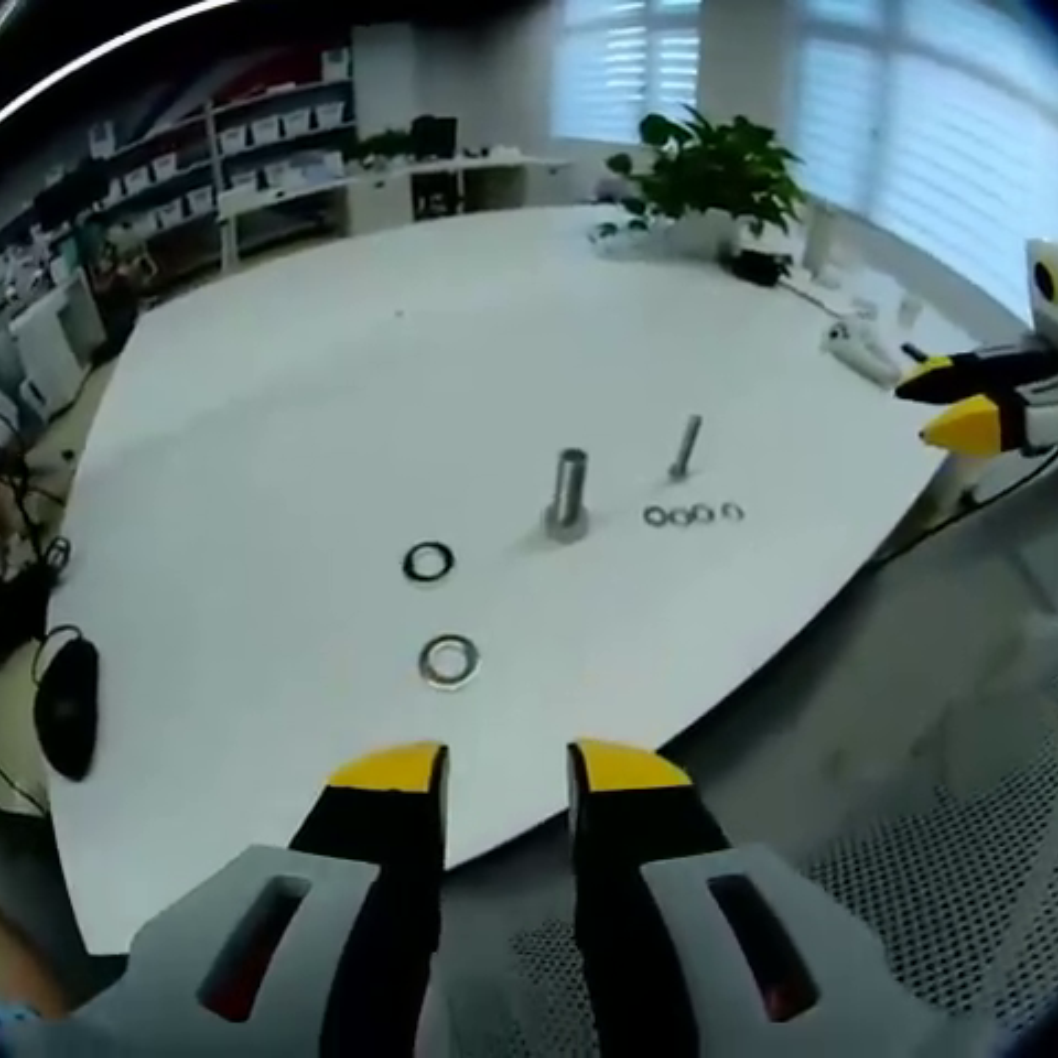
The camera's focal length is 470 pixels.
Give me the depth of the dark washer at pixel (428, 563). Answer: approximately 0.317 metres
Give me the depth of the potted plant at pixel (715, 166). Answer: approximately 0.597 metres
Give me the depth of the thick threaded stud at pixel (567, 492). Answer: approximately 0.300 metres
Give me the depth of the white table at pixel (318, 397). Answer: approximately 0.453 metres
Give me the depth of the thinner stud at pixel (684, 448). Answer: approximately 0.345 metres
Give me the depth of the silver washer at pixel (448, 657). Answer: approximately 0.273 metres
